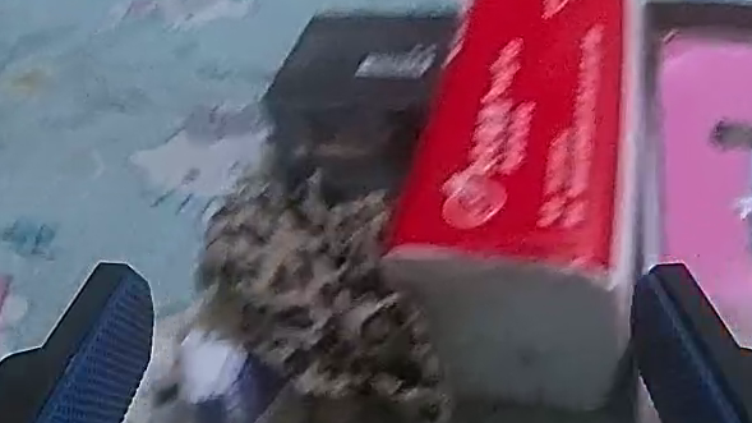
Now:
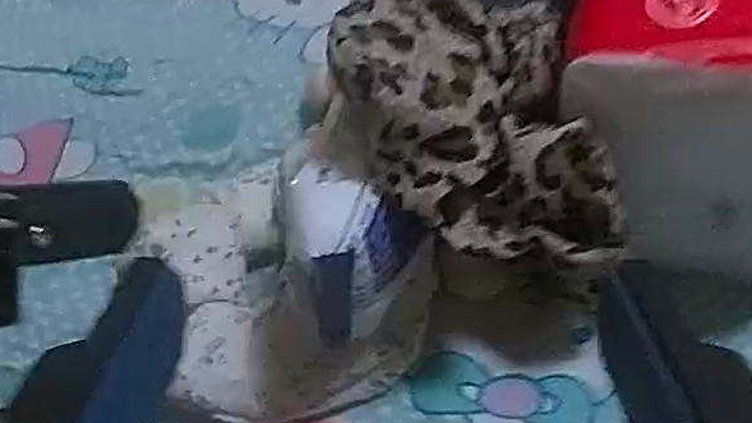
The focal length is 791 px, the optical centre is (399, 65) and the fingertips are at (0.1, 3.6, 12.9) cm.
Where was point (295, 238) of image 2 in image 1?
[184, 385]
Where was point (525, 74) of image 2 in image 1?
[358, 258]
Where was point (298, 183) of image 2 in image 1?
[187, 342]
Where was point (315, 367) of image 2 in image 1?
out of view
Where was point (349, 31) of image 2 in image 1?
[219, 233]
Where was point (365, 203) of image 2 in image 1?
[233, 361]
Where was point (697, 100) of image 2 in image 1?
[487, 279]
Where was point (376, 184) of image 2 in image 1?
[243, 344]
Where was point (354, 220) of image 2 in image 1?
[224, 375]
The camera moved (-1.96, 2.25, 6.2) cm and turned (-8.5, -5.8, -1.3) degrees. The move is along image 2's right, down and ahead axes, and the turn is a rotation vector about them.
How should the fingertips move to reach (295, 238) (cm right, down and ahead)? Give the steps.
Match in image 1: (184, 385)
Lens distortion: too large to triangulate
Depth by eye: about 16.1 cm
Right of the camera = (x - centre x) * depth / focal length = (295 - 399) * 16.1 / 791 = -2.1 cm
Down from the camera = (y - centre y) * depth / focal length = (238 - 65) * 16.1 / 791 = 3.5 cm
Offset = (right, down, depth) - fingertips = (-2.1, 3.5, 16.1) - (0.1, 3.6, 12.9) = (-2.2, -0.1, 3.2) cm
If I closed now, would that point be between the fingertips? no
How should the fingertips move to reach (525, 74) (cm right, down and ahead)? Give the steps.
Match in image 1: (358, 258)
Lens distortion: small
With the camera's turn undone = (358, 258) rotated by (8.5, 5.8, 1.3) degrees = (435, 137)
Parallax in x = 435 - 525 = -90 px
Pixels from centre = 435 - 399 = 36 px
Depth = (focal length * move right - pixels from centre * move ahead) / parallax = (791 * (-1.96) - 36 * 6.2) / (-90) = (-1550.36 - 223.2) / (-90) = -1773.56 / (-90) = 19.7 cm
Right of the camera = (x - centre x) * depth / focal length = (525 - 399) * 19.7 / 791 = 3.1 cm
Down from the camera = (y - centre y) * depth / focal length = (74 - 65) * 19.7 / 791 = 0.2 cm
Offset = (right, down, depth) - fingertips = (3.1, 0.2, 19.7) - (0.1, 3.6, 12.9) = (3.0, -3.4, 6.8) cm
If I closed now, would that point be between the fingertips? no
